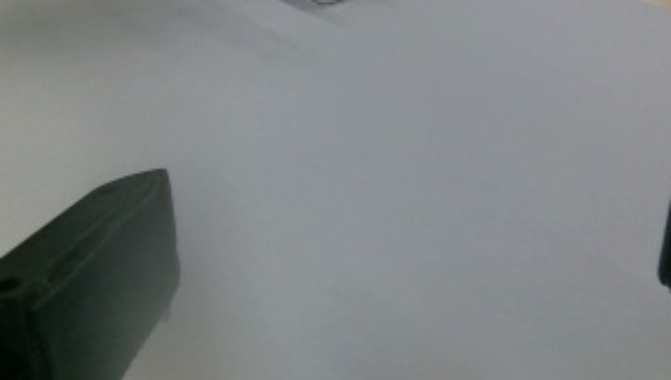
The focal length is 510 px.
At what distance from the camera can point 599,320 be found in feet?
0.539

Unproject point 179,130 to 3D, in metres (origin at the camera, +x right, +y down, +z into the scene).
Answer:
(-0.083, -0.033, 0.279)

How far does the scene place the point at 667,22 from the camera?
1.130ft

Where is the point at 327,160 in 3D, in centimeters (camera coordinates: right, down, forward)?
(-0.3, -1.4, 24.7)

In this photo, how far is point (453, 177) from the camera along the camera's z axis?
0.752 ft

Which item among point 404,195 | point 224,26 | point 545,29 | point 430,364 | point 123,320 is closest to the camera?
point 123,320

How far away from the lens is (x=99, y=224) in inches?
2.84

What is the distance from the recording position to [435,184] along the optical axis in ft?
0.743

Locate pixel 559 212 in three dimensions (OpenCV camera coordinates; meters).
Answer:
(0.093, 0.009, 0.205)

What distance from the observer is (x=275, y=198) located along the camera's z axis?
0.229 m

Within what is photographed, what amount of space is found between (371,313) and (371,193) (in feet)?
0.208

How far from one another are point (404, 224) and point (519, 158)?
7.1 centimetres

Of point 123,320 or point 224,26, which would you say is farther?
point 224,26

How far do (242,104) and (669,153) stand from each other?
22.4 cm

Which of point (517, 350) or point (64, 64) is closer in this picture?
point (517, 350)

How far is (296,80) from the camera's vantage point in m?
0.313

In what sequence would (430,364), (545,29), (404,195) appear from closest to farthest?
(430,364)
(404,195)
(545,29)

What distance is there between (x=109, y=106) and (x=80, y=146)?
40mm

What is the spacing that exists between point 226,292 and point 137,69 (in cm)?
21.3

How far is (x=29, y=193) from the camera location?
0.810 ft

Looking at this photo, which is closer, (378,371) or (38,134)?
(378,371)

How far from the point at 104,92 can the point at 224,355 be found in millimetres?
216

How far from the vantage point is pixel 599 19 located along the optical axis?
35.5 cm
